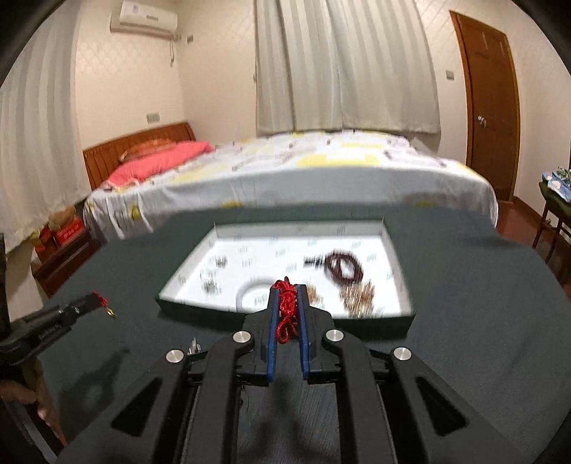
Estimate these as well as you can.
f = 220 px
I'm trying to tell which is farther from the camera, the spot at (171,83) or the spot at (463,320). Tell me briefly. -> I'd go with the spot at (171,83).
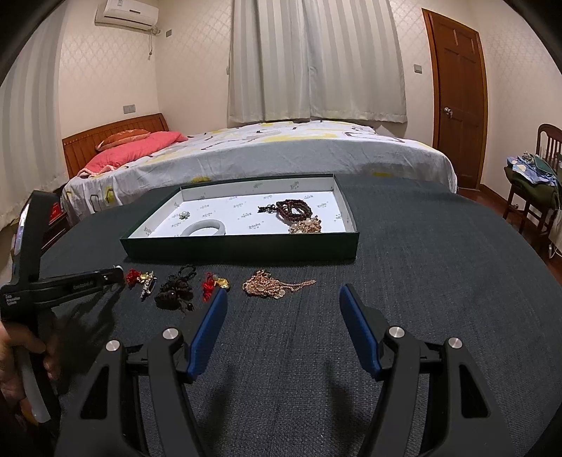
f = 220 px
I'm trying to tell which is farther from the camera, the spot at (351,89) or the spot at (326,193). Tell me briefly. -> I'd go with the spot at (351,89).
